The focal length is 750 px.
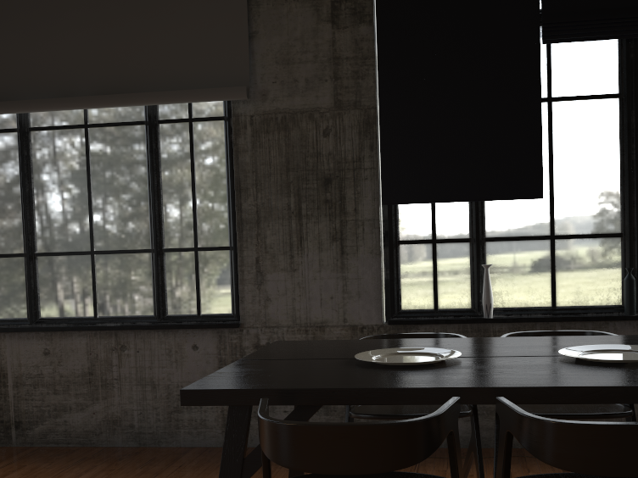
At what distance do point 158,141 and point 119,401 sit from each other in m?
2.13

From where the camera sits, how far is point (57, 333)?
6273mm

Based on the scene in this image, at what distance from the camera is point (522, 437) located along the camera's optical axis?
2.45 m

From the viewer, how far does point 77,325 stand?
631cm

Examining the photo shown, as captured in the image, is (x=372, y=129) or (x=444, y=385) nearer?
(x=444, y=385)

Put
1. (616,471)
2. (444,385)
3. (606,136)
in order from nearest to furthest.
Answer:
(616,471)
(444,385)
(606,136)

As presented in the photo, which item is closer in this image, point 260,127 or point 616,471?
point 616,471

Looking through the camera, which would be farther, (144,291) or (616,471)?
(144,291)

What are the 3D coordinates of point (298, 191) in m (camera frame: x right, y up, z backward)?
(-0.16, 0.36, -5.90)

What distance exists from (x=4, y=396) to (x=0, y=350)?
1.26 feet

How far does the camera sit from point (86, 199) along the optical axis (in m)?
6.34

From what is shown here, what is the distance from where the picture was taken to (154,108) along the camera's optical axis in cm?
622

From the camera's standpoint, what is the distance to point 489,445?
221 inches

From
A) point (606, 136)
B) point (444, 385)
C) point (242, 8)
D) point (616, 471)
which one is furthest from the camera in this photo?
point (242, 8)

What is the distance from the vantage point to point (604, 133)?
5.57 m

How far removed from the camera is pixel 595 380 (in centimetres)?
291

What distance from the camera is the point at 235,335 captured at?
19.6 feet

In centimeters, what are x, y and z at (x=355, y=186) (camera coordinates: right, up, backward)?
(28, 41, -582)

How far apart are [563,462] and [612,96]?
396 cm

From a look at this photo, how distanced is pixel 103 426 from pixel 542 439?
467 cm

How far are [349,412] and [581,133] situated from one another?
9.29 ft

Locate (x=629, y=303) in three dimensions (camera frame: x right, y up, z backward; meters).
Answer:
(2.28, -0.47, -5.39)

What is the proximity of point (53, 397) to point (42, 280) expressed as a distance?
98 centimetres
